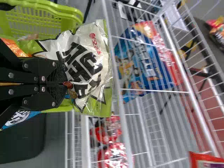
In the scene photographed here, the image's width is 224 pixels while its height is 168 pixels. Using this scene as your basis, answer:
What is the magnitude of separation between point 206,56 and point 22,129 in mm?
1254

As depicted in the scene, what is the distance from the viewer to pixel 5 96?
0.297 feet

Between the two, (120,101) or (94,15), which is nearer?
(120,101)

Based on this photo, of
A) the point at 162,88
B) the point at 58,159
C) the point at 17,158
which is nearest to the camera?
the point at 162,88

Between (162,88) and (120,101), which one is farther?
(162,88)

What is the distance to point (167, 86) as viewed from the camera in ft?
1.450

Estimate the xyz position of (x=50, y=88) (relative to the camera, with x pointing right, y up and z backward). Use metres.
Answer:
(-0.065, -0.006, -0.142)

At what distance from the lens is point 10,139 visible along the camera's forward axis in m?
0.636

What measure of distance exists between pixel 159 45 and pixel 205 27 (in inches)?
40.84

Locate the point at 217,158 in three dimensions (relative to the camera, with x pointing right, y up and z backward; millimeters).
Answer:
(211, -154, -278)

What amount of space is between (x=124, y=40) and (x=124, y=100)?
0.233 m

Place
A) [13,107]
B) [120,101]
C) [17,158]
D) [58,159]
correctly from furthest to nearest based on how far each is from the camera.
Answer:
[58,159]
[17,158]
[120,101]
[13,107]

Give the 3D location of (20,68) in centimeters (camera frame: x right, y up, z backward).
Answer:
(-7.2, 1.2, -10.6)

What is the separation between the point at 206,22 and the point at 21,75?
5.153 ft

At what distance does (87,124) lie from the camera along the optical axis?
0.509m

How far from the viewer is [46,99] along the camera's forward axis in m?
0.135

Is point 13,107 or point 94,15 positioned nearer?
point 13,107

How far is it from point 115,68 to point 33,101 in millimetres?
228

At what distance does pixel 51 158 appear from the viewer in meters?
0.966

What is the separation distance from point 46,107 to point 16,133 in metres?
0.688

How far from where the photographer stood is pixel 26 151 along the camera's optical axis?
2.134ft

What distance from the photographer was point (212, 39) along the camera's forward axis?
3.764 ft

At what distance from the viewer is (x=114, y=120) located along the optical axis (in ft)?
2.086
